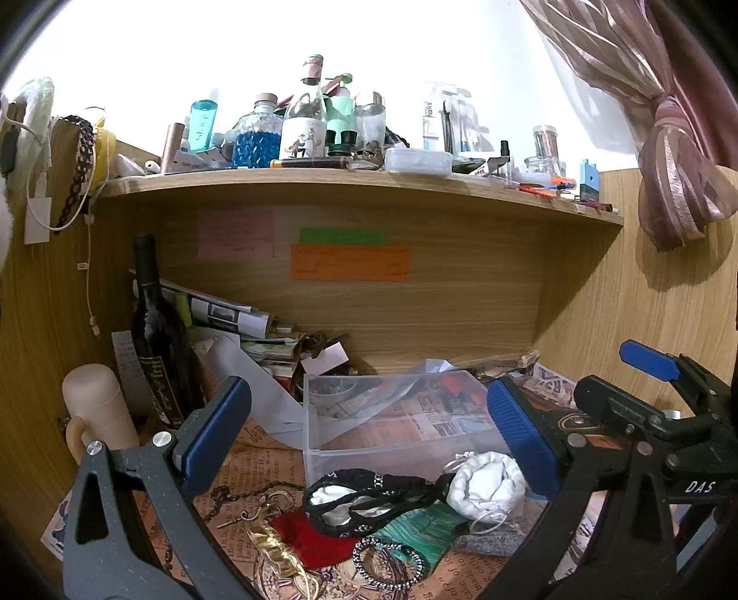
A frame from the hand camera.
Prompt: Out of the red cloth at pixel (309, 531) and the dark wine bottle at pixel (157, 351), which is closer in?
Response: That would be the red cloth.

Prompt: Out of the green cloth at pixel (415, 526) and point (139, 225), which is closer in?
Response: That would be the green cloth at pixel (415, 526).

Prompt: Out of the white drawstring pouch at pixel (487, 485) and point (144, 208), which is closer in?
Response: That would be the white drawstring pouch at pixel (487, 485).

Prompt: Out of point (309, 466) and point (462, 315), which is closer in?
Response: That would be point (309, 466).

